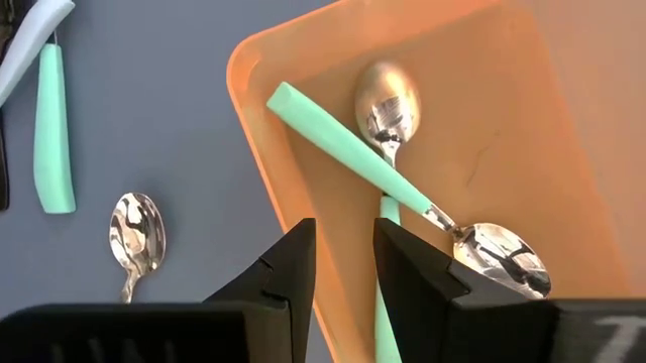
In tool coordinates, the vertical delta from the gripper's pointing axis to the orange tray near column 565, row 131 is 1.5 cm up.
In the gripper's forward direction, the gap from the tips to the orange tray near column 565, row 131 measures 10.2 cm.
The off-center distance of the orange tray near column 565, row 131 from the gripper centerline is 13.8 cm right.
